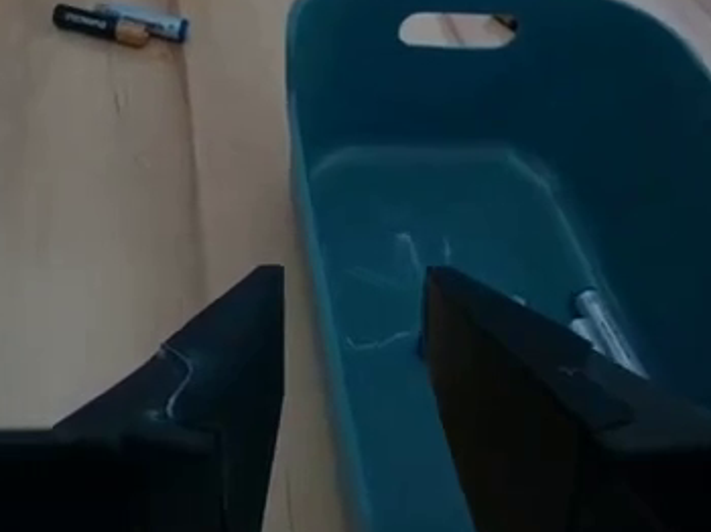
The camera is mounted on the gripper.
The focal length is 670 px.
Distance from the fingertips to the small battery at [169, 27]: 225 millimetres.
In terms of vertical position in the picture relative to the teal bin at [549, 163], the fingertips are further down.
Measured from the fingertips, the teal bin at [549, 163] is 199 millimetres away.
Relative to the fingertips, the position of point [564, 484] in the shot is lower.
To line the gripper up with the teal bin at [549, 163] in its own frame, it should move 100 millimetres to the right and 36 millimetres down.
